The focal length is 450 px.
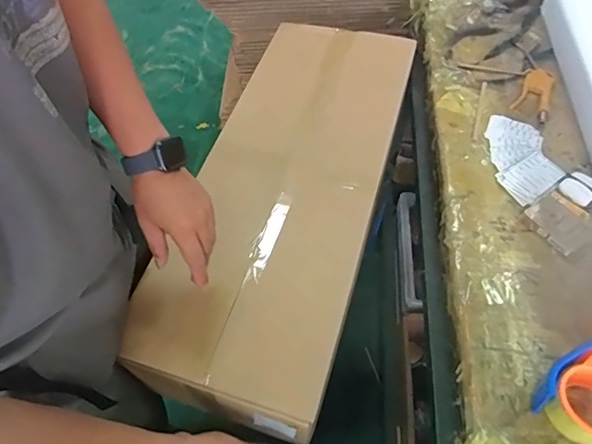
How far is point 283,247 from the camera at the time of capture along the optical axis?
27.33 inches

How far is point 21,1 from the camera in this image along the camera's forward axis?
28.4 centimetres

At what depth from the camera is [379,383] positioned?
1.353 meters

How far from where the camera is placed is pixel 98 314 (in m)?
0.542

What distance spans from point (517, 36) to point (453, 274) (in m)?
0.593

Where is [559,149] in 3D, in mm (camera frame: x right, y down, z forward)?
(453, -124, 795)

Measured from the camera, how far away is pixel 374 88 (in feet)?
2.950

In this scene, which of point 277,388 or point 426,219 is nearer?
point 277,388

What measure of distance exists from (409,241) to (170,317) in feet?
3.234

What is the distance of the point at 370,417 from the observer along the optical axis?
1288mm

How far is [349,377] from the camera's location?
139.0 cm

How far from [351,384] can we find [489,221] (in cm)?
83.5

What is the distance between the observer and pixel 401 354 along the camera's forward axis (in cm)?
130.9

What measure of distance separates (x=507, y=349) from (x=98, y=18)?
0.635 metres

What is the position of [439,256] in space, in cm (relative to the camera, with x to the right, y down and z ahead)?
(26.1, 6.4, 83.5)

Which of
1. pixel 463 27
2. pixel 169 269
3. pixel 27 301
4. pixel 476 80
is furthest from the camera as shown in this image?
pixel 463 27

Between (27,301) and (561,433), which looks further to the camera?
(561,433)

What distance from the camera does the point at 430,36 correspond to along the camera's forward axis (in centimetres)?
94.5

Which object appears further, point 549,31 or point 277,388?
point 549,31

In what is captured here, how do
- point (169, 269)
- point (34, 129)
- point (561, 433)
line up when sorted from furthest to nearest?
point (169, 269), point (561, 433), point (34, 129)

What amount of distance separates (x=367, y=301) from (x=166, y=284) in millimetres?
971

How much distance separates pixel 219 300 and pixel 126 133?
0.271 m

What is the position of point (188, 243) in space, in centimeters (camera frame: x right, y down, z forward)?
(-13.0, 2.6, 53.5)
